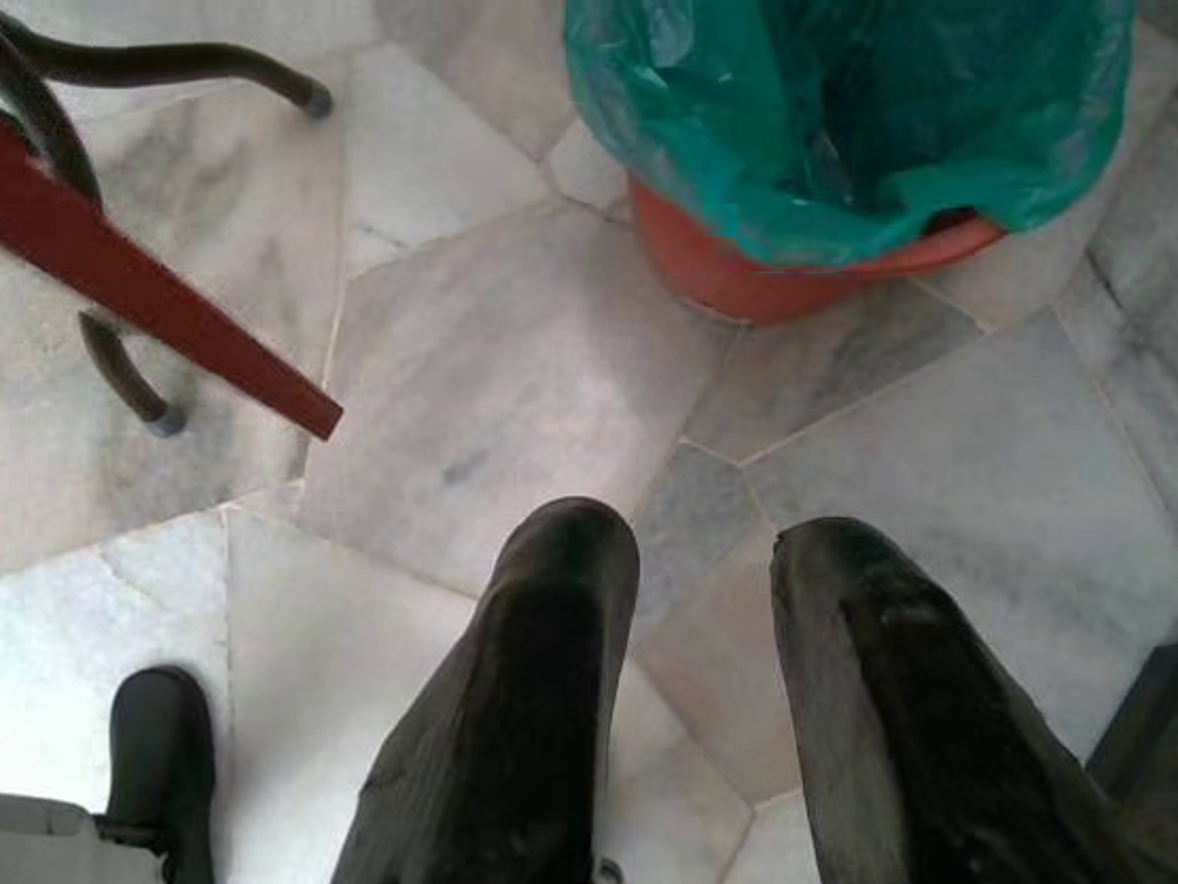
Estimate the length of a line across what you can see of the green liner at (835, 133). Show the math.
True size: about 25.3 cm
Endpoints: (594, 133), (1119, 133)
Size in the image = 1119 - 594 = 525 px
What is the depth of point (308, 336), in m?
0.655
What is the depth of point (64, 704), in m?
0.633
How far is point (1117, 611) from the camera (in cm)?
67.4
